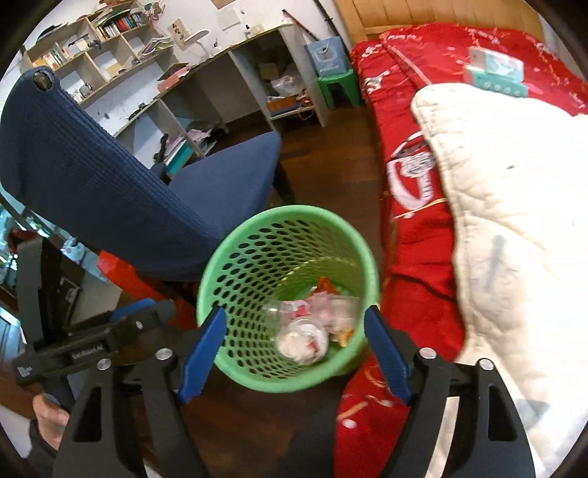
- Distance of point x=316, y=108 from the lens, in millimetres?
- 1250 mm.
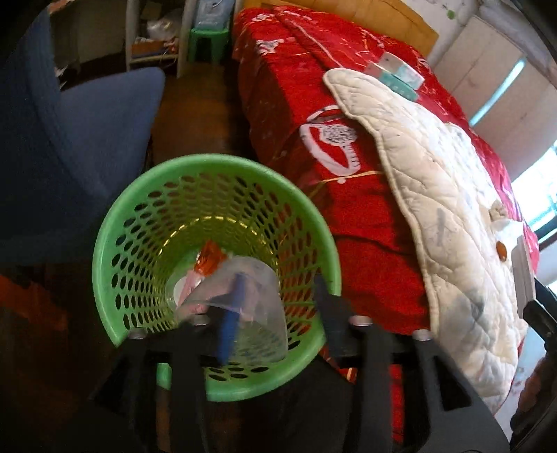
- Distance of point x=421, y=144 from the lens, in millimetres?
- 269 mm.
